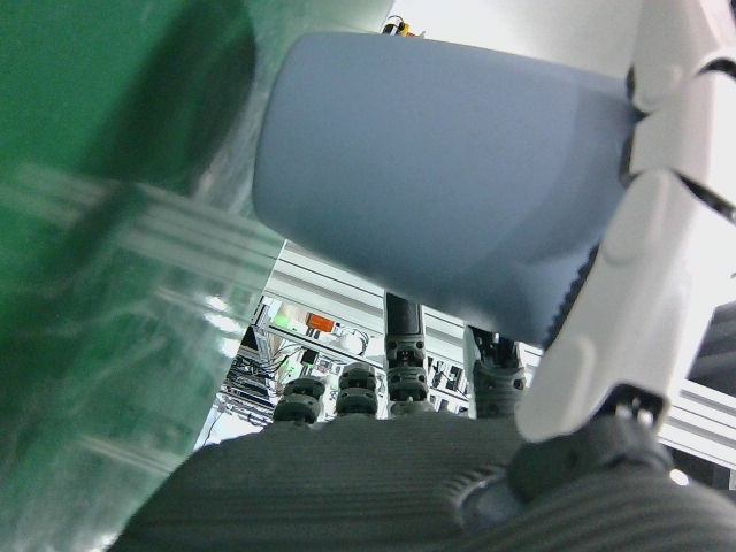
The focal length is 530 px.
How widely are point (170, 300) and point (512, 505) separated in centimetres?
11.2

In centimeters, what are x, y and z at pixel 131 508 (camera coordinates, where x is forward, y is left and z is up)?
(20.1, 9.0, -8.7)

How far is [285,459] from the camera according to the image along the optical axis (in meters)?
0.09

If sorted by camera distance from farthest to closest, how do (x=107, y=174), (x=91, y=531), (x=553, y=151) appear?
(x=91, y=531) > (x=553, y=151) > (x=107, y=174)

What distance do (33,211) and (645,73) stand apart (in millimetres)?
94

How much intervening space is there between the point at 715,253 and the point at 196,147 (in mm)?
107

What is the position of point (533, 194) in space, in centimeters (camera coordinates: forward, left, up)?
(11.4, -3.5, 1.8)

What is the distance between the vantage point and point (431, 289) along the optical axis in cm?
13.5

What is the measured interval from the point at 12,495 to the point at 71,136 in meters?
0.07

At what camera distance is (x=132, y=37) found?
0.08m

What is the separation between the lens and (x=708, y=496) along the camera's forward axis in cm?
6.5

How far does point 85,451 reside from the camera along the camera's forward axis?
0.13 m

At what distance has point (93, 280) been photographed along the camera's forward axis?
0.10 meters

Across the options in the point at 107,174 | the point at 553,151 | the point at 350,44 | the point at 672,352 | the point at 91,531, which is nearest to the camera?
the point at 672,352

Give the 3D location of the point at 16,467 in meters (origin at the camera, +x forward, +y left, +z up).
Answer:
(0.102, 0.068, -0.036)

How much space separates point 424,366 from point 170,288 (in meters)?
0.10

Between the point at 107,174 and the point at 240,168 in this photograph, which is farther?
the point at 240,168

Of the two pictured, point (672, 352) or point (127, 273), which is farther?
point (127, 273)

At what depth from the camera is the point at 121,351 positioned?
0.13m

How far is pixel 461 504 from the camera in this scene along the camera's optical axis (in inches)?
3.05

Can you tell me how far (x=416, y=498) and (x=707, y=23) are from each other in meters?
0.08

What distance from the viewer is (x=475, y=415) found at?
17.2 centimetres

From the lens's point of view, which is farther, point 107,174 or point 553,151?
point 553,151
